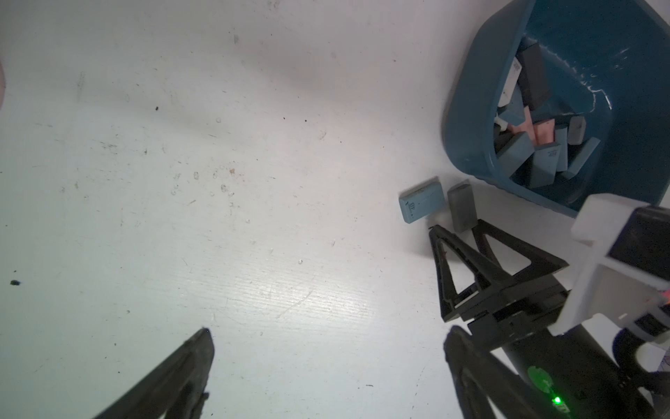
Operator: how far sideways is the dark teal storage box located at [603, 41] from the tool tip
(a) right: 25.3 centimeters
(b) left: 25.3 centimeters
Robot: (a) right: 25.3 centimeters
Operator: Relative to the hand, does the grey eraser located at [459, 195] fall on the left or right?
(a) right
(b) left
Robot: (a) right
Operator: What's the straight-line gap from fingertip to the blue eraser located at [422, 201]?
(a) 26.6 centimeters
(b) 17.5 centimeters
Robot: (b) 17.5 centimeters
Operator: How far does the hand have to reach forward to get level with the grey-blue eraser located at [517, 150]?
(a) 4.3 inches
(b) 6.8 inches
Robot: (b) 6.8 inches
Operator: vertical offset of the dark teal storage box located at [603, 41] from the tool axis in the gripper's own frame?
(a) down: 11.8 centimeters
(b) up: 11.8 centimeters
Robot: (b) up: 11.8 centimeters
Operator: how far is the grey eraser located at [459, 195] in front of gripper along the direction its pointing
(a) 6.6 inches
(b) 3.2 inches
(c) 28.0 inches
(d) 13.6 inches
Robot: (a) 6.6 inches
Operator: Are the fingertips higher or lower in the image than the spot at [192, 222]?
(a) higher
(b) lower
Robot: (b) lower
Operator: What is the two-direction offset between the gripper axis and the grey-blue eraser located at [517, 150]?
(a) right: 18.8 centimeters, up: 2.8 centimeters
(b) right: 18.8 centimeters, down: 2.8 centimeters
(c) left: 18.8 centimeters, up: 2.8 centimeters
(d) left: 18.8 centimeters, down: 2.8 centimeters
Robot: (a) right: 18.8 centimeters, up: 2.8 centimeters
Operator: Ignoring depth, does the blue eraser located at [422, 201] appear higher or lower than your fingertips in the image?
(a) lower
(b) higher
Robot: (b) higher
